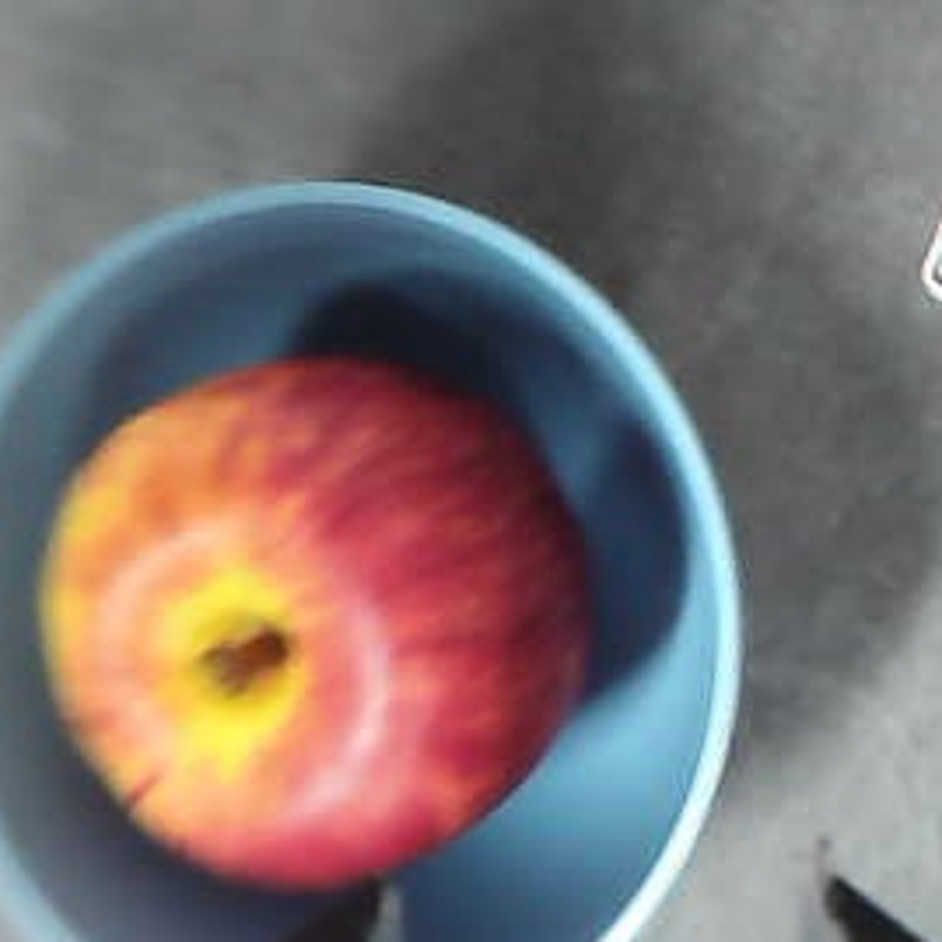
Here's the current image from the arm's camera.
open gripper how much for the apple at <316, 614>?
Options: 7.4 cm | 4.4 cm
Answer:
7.4 cm
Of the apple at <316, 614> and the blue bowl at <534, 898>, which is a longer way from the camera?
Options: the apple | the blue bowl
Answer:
the blue bowl
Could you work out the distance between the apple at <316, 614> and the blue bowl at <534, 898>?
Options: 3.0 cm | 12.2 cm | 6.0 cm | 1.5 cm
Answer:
6.0 cm
